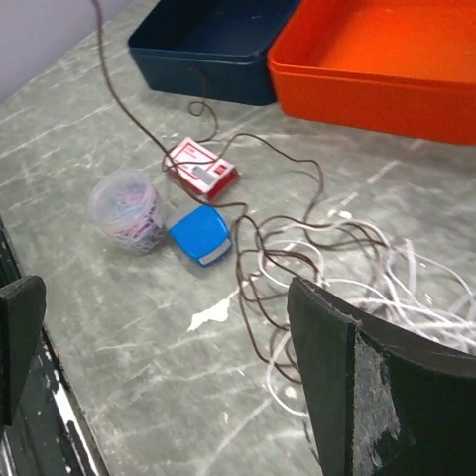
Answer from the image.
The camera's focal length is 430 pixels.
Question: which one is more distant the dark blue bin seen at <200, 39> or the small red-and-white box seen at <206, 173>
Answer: I'd go with the dark blue bin.

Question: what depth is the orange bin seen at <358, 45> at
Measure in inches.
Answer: The camera is 16.7 inches from the orange bin seen at <358, 45>.

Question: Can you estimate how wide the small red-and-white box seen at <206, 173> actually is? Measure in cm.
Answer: I'd say 4.0 centimetres.

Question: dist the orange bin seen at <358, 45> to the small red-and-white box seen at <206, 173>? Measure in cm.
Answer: Roughly 20.5 centimetres in a straight line.

